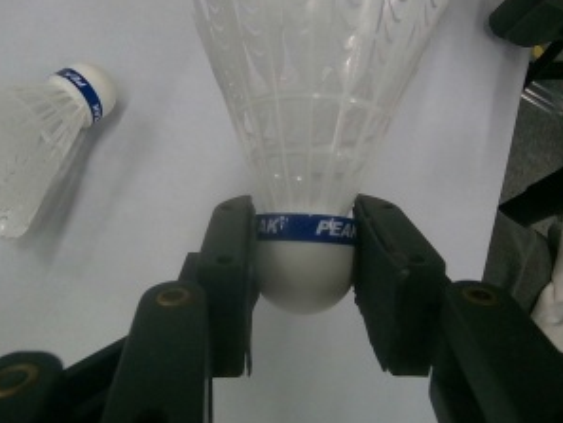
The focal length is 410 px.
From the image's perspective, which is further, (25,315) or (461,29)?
(461,29)

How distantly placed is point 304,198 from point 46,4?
19.4 cm

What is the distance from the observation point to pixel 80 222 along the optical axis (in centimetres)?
18.1

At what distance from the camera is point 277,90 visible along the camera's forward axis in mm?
78

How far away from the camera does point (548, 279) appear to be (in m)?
0.394

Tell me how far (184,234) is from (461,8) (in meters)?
0.250

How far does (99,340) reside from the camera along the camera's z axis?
174 mm

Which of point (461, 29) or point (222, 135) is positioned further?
point (461, 29)

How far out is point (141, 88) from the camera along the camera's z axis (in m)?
0.204

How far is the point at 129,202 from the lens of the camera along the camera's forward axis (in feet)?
0.625

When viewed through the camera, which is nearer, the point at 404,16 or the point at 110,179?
the point at 404,16

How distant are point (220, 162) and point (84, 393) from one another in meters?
0.155

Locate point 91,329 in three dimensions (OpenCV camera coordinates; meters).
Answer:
(-0.082, 0.051, 0.174)

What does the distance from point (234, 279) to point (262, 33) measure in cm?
4.6

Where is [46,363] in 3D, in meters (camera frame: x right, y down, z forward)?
(-0.035, 0.023, 0.060)

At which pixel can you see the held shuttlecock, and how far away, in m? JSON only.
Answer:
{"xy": [308, 148], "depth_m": 0.081}

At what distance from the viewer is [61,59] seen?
0.193 m

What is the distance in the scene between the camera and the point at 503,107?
0.282 m
